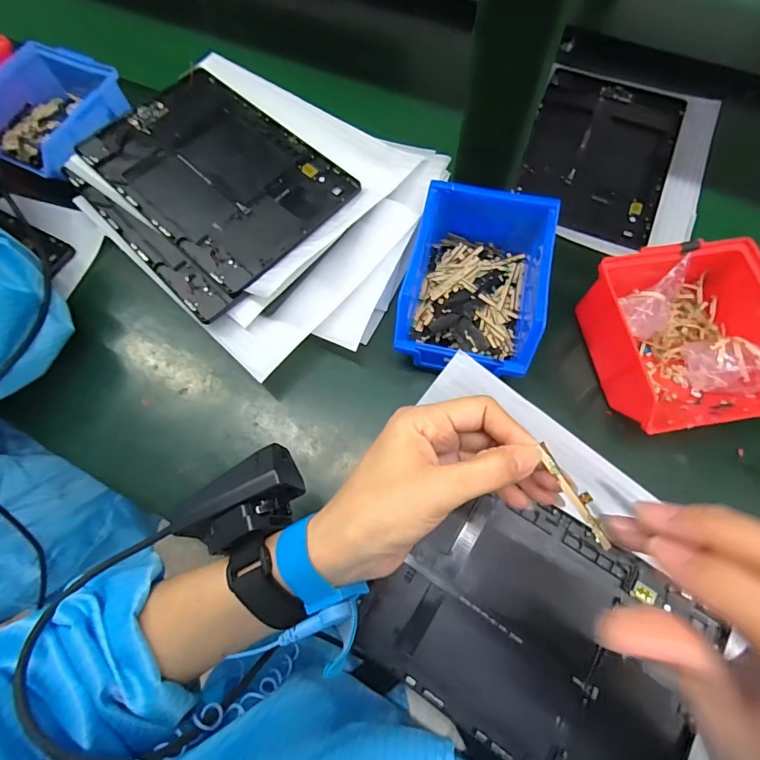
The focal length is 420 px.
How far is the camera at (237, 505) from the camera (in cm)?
23.6
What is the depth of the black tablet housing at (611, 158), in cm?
46.3
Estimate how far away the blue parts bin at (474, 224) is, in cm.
35.1
